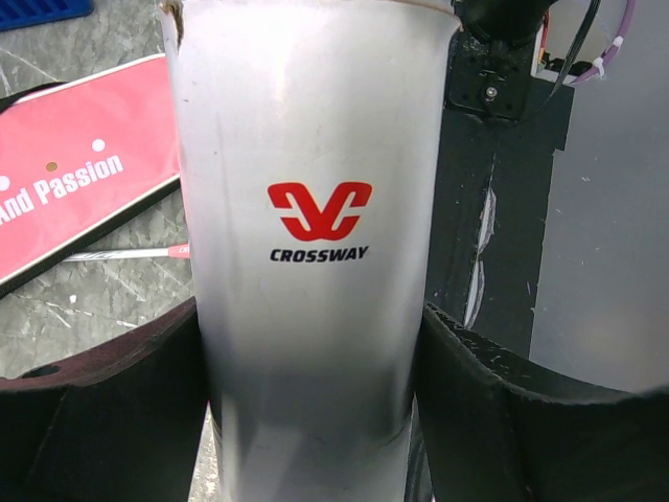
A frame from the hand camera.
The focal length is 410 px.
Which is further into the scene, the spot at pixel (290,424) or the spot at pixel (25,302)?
spot at pixel (25,302)

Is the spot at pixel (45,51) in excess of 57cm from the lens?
No.

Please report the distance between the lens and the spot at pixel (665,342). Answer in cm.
33.0

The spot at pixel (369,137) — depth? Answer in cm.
7.7

